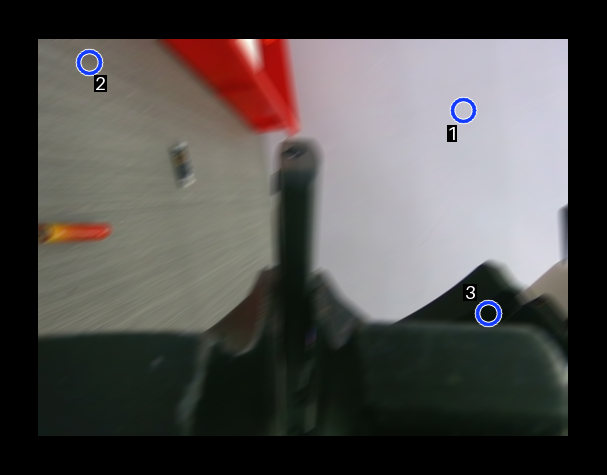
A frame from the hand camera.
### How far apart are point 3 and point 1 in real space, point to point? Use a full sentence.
The estimated distance from point 1 to point 3 is 25.0 inches.

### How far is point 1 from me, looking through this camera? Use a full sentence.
Point 1 appears at a camera distance of 26.3 inches.

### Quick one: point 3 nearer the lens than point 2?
yep

